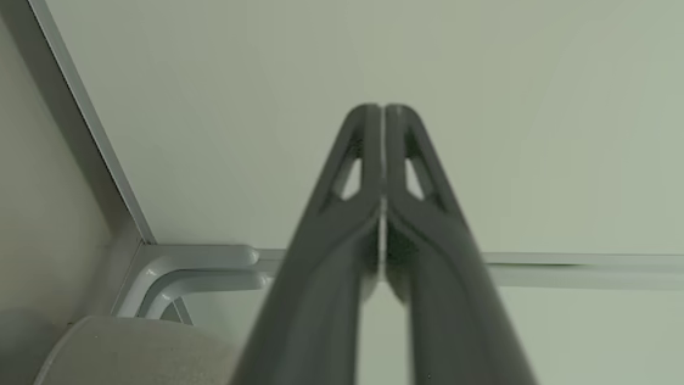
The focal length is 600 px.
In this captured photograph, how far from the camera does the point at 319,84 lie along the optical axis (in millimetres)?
684

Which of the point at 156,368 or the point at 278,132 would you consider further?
the point at 278,132

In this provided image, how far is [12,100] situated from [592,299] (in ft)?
2.74

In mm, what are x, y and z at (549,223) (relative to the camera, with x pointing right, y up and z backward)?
(284, -41, -817)

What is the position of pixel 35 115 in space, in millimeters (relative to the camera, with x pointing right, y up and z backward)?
(-394, 100, -770)

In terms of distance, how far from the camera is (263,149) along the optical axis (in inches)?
30.21

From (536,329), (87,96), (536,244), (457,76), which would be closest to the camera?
(457,76)

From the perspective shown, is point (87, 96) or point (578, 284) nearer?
point (87, 96)

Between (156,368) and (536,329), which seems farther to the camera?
(536,329)

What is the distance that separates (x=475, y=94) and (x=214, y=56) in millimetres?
302

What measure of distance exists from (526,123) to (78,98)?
0.55m

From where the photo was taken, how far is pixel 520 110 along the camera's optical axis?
0.68 meters

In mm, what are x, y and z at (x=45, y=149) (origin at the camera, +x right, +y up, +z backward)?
(-391, 58, -797)

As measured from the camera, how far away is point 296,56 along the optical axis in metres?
0.66

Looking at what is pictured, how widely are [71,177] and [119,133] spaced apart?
14.3 centimetres

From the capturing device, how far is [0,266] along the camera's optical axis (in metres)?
0.73

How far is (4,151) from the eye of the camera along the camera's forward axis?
2.362 ft

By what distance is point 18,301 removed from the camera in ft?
2.53

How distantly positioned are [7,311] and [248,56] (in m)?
0.43

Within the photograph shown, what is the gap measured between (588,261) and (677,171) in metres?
0.20

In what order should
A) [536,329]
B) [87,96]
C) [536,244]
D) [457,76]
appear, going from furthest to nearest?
[536,329] → [536,244] → [87,96] → [457,76]

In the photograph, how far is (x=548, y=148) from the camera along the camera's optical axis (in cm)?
71.7

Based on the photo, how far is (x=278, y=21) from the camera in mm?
626
